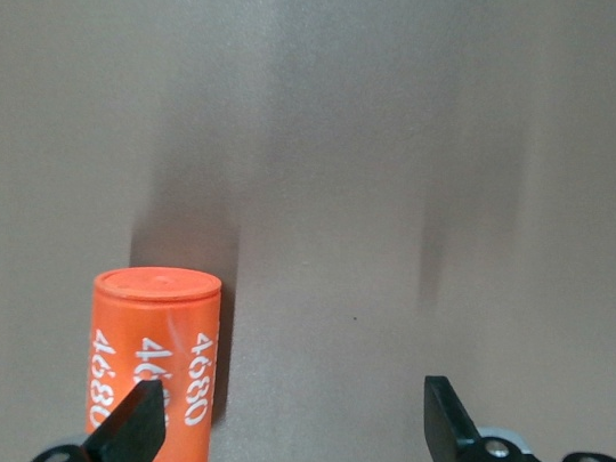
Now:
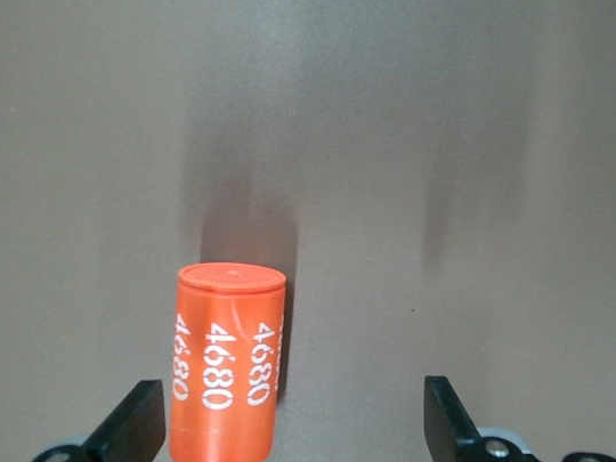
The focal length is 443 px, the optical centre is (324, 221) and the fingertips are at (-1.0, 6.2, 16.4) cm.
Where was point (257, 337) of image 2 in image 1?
[196, 350]
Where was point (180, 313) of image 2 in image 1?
[100, 328]
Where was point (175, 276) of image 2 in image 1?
[92, 284]
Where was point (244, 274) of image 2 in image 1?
[174, 279]
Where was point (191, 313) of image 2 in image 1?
[114, 327]
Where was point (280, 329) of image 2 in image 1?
[216, 337]
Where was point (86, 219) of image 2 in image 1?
out of view
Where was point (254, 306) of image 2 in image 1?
[192, 315]
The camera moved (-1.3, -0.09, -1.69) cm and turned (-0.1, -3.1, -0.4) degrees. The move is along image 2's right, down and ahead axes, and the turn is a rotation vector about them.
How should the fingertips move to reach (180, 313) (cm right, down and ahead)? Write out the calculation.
In image 1: (100, 328)
Lens distortion: small
With the camera's turn undone = (100, 328) rotated by (0.1, 3.1, 0.4) degrees = (129, 323)
Shift in x = 129 - 180 = -51 px
Pixels from centre = 129 - 324 = -195 px
Depth = (focal length · move right - pixels from centre · move ahead) / shift = (443 · (-1.3) - (-195) · (-1.69)) / (-51) = (-575.9 - 329.55) / (-51) = -905.45 / (-51) = 17.8 cm
Right of the camera = (x - centre x) · depth / focal length = (180 - 324) · 17.8 / 443 = -5.8 cm
Down from the camera = (y - centre y) · depth / focal length = (313 - 221) · 17.8 / 443 = 3.7 cm
Offset = (right, down, depth) - fingertips = (-5.8, 3.7, 17.8) - (-1.0, 6.2, 16.4) = (-4.8, -2.5, 1.4) cm
Would the fingertips close on that exact spot? no
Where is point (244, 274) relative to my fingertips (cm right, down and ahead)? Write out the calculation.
In image 1: (174, 279)
Lens distortion: small
With the camera's turn undone = (174, 279) rotated by (0.1, 3.1, 0.4) degrees = (200, 276)
Shift in x = 200 - 244 = -44 px
Pixels from centre = 200 - 324 = -124 px
Depth = (focal length · move right - pixels from centre · move ahead) / shift = (443 · (-1.3) - (-124) · (-1.69)) / (-44) = (-575.9 - 209.56) / (-44) = -785.46 / (-44) = 17.9 cm
Right of the camera = (x - centre x) · depth / focal length = (244 - 324) · 17.9 / 443 = -3.2 cm
Down from the camera = (y - centre y) · depth / focal length = (274 - 221) · 17.9 / 443 = 2.1 cm
Offset = (right, down, depth) - fingertips = (-3.2, 2.1, 17.9) - (-1.0, 6.2, 16.4) = (-2.2, -4.1, 1.5) cm
Would the fingertips close on that exact spot? no
